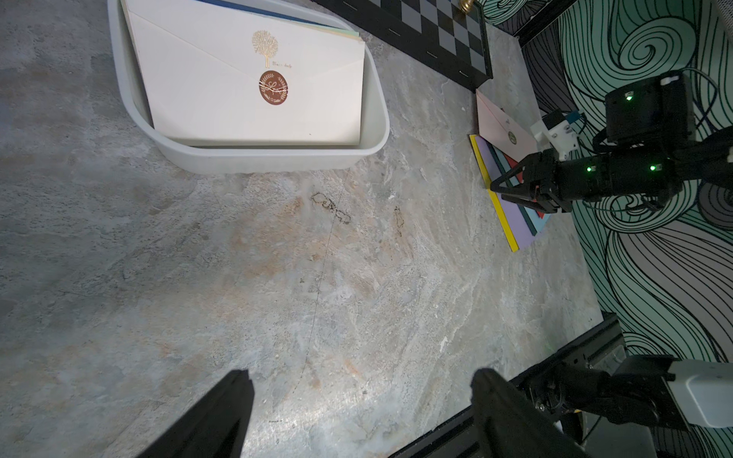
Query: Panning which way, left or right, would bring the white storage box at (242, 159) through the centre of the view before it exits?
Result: left
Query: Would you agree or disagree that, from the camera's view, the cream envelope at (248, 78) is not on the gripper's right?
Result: agree
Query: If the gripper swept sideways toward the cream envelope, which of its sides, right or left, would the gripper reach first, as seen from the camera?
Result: right
